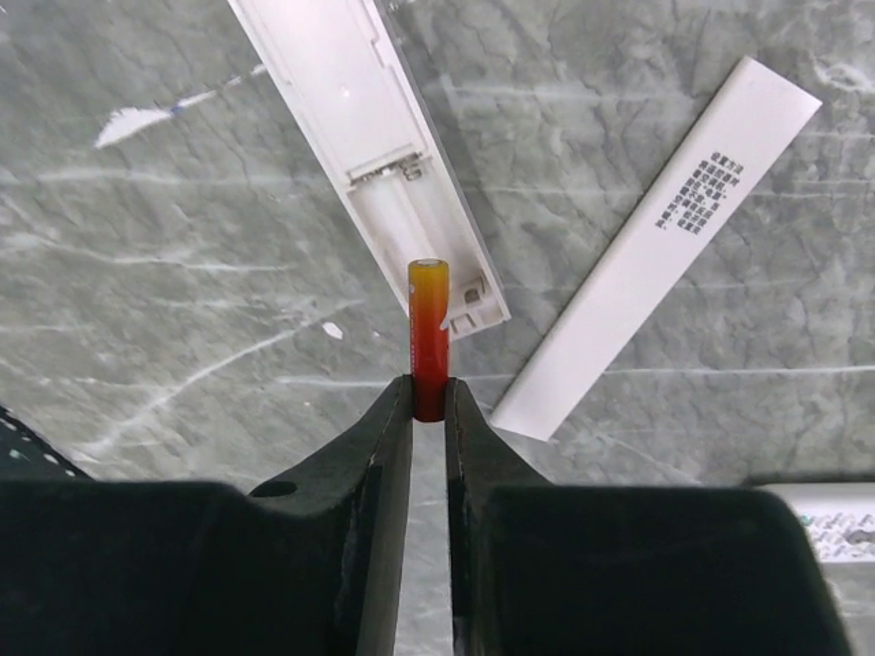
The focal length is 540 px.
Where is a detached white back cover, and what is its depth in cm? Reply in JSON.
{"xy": [758, 110], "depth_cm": 15.0}
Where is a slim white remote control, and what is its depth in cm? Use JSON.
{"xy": [834, 511], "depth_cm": 24.2}
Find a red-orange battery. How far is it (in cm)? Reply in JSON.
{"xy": [427, 274], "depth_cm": 12.7}
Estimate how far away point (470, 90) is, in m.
0.15
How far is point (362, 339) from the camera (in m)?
0.20
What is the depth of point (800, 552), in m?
0.03
